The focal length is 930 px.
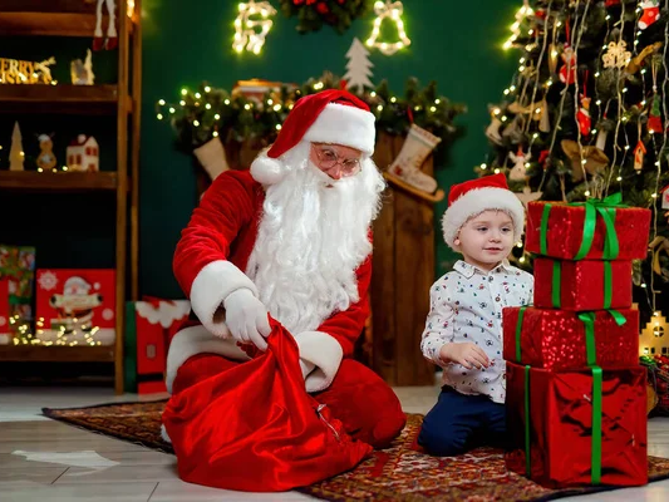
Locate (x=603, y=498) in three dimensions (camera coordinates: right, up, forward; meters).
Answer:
(0.57, -0.52, 1.96)

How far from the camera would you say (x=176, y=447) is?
2224 millimetres

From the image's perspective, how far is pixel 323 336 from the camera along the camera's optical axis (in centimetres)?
252

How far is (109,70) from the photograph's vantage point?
4.44 m

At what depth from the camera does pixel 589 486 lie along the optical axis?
205cm

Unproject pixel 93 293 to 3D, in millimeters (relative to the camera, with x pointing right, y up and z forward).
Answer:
(-1022, -178, 3972)

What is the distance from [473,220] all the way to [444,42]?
214 cm

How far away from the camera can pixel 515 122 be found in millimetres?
3892

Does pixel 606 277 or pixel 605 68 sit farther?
pixel 605 68

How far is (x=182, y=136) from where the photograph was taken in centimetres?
426

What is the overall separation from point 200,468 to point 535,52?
2.51 m

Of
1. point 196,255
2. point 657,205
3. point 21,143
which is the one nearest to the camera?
point 196,255

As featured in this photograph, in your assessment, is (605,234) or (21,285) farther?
(21,285)

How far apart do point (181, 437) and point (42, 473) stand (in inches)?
14.0

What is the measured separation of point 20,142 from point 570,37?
2380 mm

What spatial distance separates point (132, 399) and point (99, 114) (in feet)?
4.64

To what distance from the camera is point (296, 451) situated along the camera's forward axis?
2119mm

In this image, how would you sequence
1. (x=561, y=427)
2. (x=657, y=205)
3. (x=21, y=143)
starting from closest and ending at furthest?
(x=561, y=427) → (x=657, y=205) → (x=21, y=143)

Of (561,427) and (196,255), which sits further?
(196,255)

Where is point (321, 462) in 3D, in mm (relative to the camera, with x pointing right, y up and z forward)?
(-29, -484, 2135)

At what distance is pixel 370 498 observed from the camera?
193 centimetres

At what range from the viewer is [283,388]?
7.27ft

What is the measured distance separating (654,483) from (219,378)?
1038 mm
